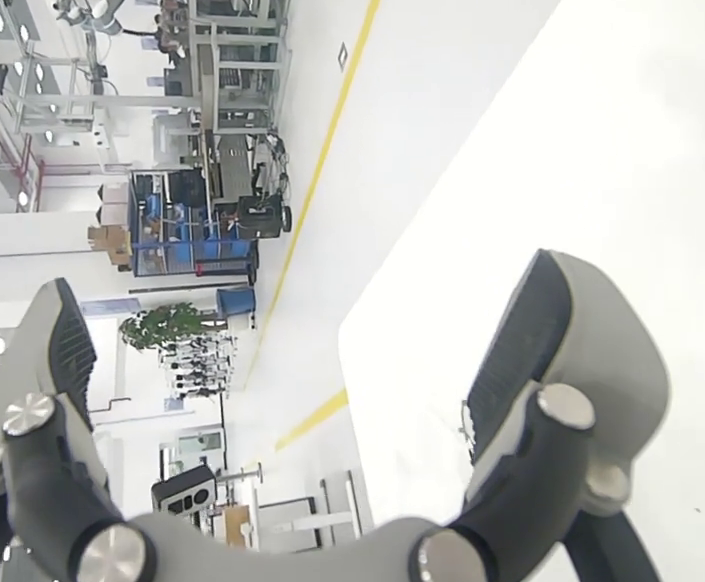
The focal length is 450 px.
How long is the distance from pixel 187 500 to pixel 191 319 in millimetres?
5864

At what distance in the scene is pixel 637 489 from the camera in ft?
0.973

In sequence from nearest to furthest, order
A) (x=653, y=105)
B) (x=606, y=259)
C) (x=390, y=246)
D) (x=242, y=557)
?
(x=242, y=557) < (x=653, y=105) < (x=606, y=259) < (x=390, y=246)

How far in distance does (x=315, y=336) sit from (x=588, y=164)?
3.250 meters

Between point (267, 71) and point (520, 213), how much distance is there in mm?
4269

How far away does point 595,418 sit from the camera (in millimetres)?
84

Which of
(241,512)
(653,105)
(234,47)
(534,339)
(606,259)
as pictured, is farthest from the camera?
(234,47)

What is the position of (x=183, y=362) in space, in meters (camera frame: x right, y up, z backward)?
(-2.684, -1.099, -6.761)

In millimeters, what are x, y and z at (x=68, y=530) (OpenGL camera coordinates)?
(-41, -34, -62)

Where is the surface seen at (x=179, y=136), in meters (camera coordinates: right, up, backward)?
(-1.808, 1.605, -4.263)

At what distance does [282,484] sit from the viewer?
473.6 cm

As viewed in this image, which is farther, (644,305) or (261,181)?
(261,181)

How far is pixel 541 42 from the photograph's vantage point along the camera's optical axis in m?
0.321

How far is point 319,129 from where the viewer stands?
9.963 ft

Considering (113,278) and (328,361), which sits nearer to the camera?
(328,361)

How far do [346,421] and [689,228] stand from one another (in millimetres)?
2847

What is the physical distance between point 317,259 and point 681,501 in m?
3.115

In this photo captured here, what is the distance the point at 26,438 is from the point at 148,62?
532.6 centimetres

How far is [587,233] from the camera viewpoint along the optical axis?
306 millimetres

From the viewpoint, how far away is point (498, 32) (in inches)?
54.23

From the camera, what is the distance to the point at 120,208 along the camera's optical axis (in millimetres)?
5029

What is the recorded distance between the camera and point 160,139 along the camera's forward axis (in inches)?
166.91

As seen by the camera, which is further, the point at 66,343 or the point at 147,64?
the point at 147,64
